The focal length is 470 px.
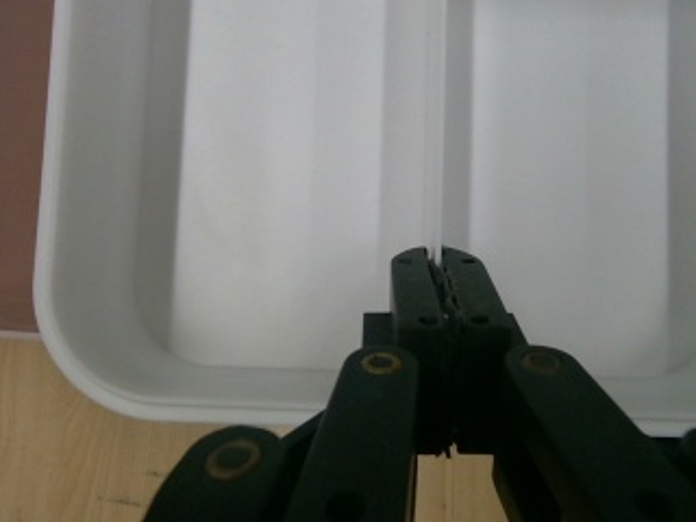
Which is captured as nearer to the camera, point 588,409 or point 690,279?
point 588,409

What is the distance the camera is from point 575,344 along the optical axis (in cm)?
17.6

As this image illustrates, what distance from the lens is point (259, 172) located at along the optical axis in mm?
190

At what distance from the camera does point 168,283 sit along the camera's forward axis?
0.618 ft

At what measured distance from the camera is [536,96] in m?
0.181

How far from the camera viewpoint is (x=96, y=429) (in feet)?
1.041

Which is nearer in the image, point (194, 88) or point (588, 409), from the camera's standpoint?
point (588, 409)

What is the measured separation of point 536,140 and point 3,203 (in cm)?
22.5

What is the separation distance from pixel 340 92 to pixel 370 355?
5.51 inches

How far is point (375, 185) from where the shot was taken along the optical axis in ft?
0.608

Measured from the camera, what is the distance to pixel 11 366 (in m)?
0.330

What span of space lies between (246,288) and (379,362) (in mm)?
121

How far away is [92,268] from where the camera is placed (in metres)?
0.158

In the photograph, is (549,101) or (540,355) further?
(549,101)

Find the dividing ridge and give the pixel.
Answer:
(438, 131)

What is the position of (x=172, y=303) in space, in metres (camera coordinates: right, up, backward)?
(-0.067, -0.016, -0.188)

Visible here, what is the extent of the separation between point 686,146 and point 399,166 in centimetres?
11.3

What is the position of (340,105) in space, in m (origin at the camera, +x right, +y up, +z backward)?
(-0.003, 0.062, -0.188)
